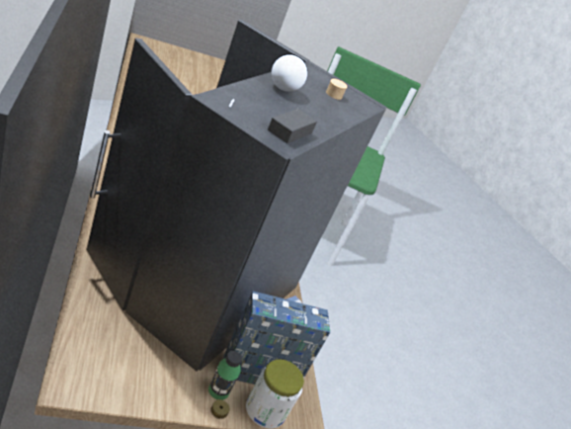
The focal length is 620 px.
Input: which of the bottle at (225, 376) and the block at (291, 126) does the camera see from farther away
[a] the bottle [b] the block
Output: [a]
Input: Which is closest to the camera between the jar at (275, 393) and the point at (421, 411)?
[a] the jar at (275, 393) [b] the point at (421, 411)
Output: [a]
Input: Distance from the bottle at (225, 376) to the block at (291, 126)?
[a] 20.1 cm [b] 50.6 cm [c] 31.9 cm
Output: [b]
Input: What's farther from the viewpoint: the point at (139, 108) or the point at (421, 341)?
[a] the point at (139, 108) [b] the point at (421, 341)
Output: [b]
